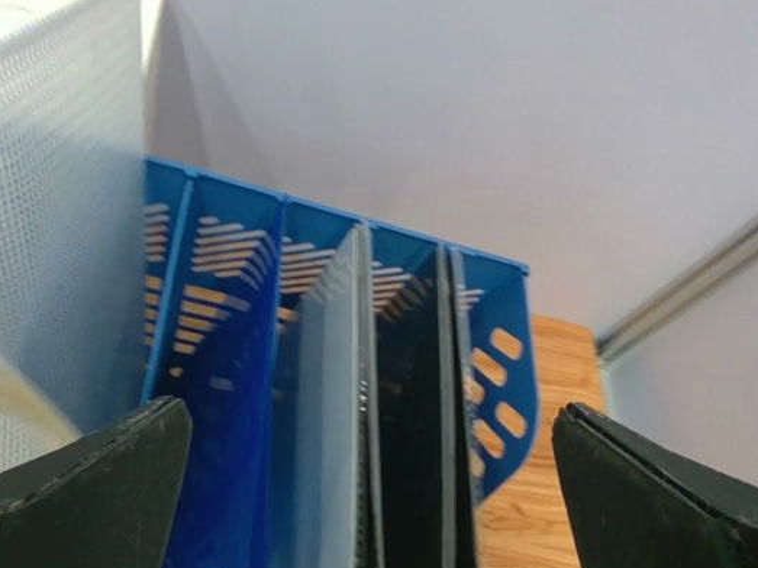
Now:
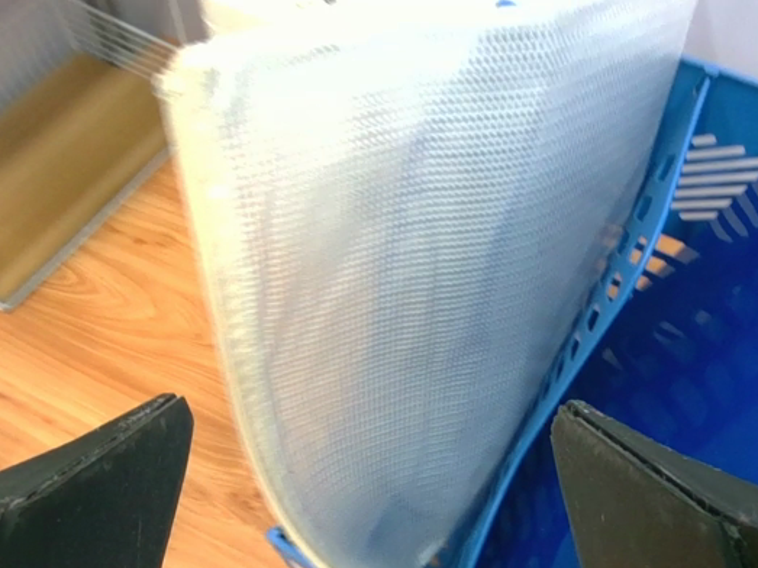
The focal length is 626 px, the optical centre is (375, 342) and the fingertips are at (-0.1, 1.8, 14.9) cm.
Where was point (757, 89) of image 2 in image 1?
[233, 185]
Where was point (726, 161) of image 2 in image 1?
[232, 234]
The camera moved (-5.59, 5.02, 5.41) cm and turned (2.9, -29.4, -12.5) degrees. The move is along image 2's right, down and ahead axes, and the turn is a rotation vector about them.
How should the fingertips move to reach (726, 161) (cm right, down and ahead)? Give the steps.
In image 1: (232, 234)
Lens distortion: small
Without the rotation = (232, 234) rotated by (-2.9, 29.4, 12.5) degrees = (582, 272)
Disparity in x = 582 - 726 = -144 px
Pixels from centre = 582 - 375 = 207 px
Depth = (focal length * move right - pixels from centre * move ahead) / disparity = (626 * (-5.59) - 207 * 5.41) / (-144) = (-3499.34 - 1119.87) / (-144) = -4619.21 / (-144) = 32.1 cm
Right of the camera ≈ 18.2 cm
Down from the camera ≈ -9.3 cm
From the fingertips = (right, down, depth) - fingertips = (18.2, -9.3, 32.1) - (-0.1, 1.8, 14.9) = (18.3, -11.1, 17.2) cm
Between the fingers? no
